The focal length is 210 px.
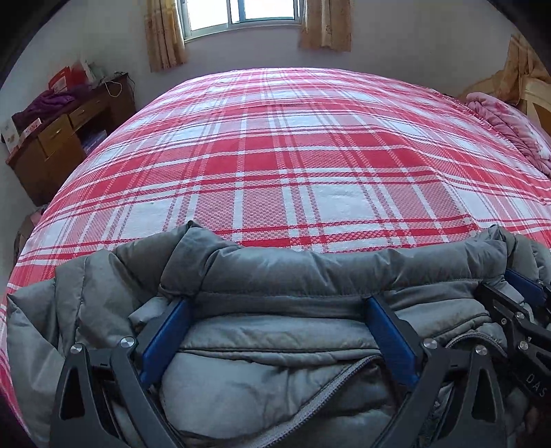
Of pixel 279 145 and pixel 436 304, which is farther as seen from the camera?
pixel 279 145

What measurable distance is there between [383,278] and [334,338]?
0.040 meters

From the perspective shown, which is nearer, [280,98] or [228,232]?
[228,232]

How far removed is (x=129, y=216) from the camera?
15.6 cm

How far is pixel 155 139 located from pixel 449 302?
385 millimetres

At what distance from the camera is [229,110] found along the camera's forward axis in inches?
12.05

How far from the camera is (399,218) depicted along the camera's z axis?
5.83 inches

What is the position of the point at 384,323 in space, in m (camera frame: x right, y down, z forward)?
(0.048, 0.039, 0.082)

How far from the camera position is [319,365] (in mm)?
82

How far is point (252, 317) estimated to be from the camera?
96mm

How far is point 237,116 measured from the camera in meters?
0.283

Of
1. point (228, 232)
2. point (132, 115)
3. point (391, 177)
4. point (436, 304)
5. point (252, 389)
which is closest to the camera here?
point (252, 389)

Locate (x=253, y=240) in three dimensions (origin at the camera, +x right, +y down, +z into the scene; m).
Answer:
(-0.016, 0.002, 0.140)

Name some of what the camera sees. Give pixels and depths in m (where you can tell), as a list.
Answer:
- pink blanket (509, 127)
- wooden desk (58, 137)
- grey quilted puffer jacket (275, 331): 0.089 m

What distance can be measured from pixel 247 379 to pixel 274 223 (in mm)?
102

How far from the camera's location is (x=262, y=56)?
1207 mm

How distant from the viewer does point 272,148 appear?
212 millimetres

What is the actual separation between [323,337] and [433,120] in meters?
0.501
